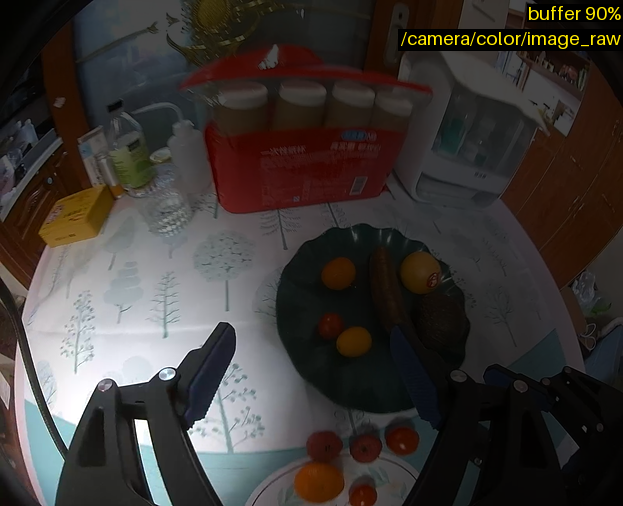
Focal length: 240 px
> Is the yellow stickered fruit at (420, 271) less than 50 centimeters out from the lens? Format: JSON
{"answer": true}
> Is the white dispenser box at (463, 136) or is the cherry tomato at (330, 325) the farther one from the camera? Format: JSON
{"answer": "white dispenser box"}
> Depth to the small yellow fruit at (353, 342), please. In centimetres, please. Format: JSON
{"answer_cm": 22.5}
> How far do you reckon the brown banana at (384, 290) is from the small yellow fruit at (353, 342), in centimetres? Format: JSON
{"answer_cm": 6.7}
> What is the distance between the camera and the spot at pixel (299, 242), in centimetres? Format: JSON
{"answer_cm": 33.2}
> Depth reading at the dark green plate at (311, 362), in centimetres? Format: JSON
{"answer_cm": 22.4}
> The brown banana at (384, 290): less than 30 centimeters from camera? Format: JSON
{"answer": true}
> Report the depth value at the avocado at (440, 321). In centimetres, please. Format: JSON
{"answer_cm": 21.9}
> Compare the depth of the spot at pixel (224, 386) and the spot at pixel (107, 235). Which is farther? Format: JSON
{"answer": "spot at pixel (107, 235)"}
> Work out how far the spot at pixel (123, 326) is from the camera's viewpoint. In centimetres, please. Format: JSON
{"answer_cm": 23.1}
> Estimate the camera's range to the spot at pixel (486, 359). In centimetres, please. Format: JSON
{"answer_cm": 24.7}
